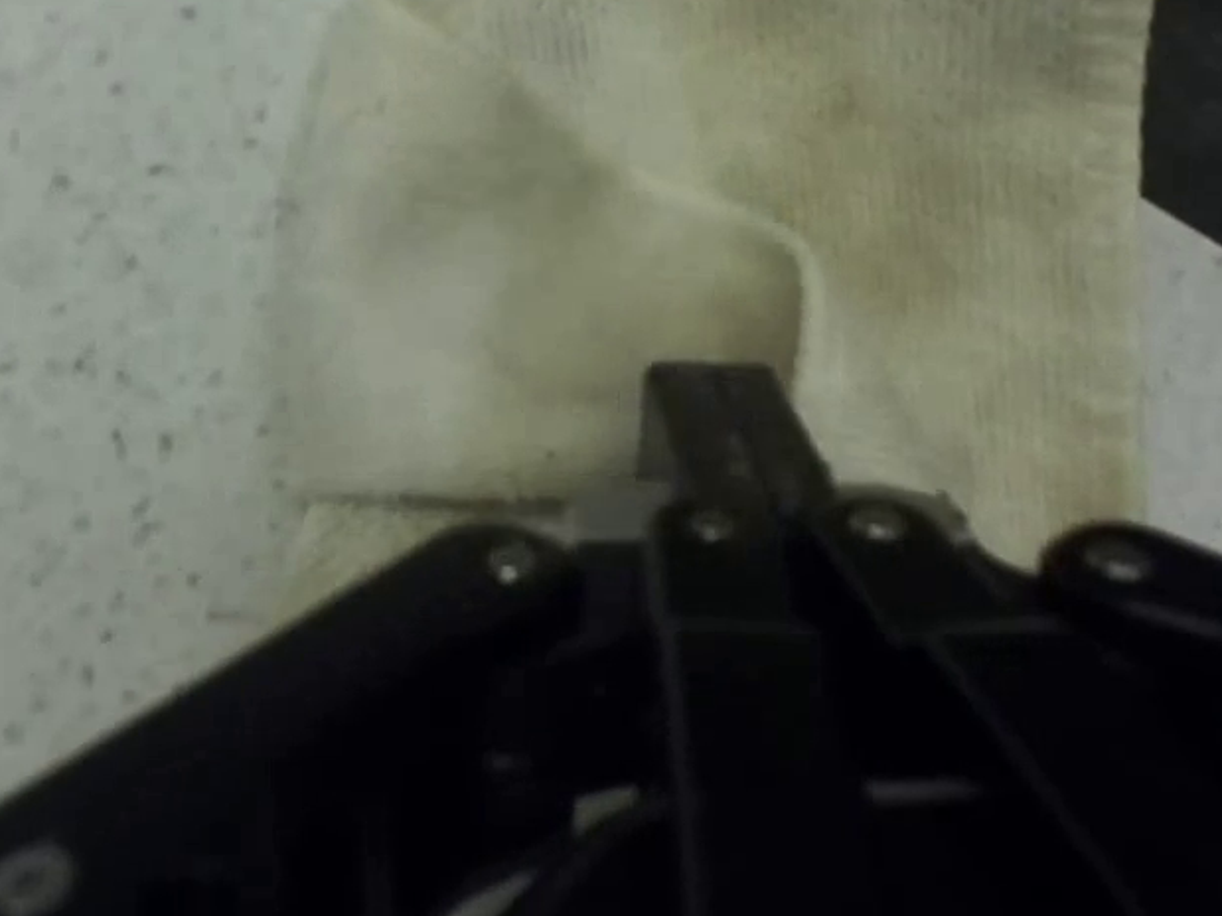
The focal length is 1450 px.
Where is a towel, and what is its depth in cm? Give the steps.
Location: (768, 154)
Edges: (279, 276), (1133, 230)
Size in pixels = √((1133 - 279)² + (276 - 230)²) = 855 px
Physical size ≈ 11.9 cm
Depth = focal length × physical size / size in pixels = 1450 × 11.9 / 855 = 20.2 cm
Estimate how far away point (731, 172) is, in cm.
20.1
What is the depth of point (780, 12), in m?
0.198
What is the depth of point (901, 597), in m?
0.116
